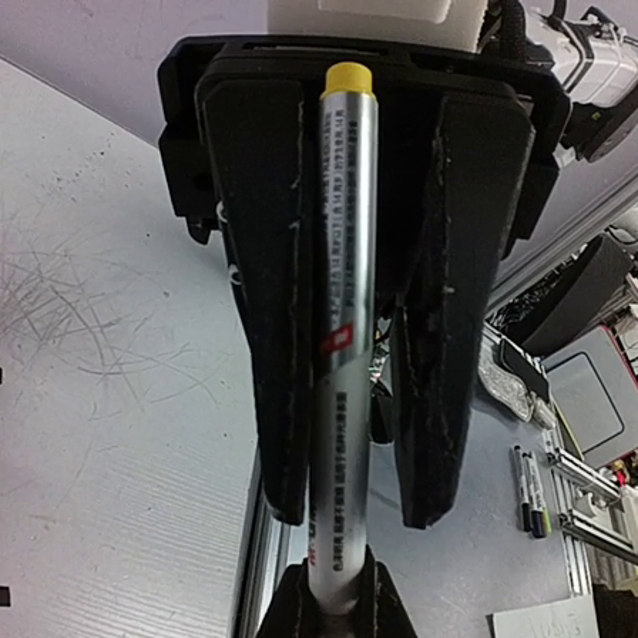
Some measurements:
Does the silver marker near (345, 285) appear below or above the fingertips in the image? above
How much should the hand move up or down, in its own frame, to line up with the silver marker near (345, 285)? 2.4 in up
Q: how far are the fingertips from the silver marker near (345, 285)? 2.4 in
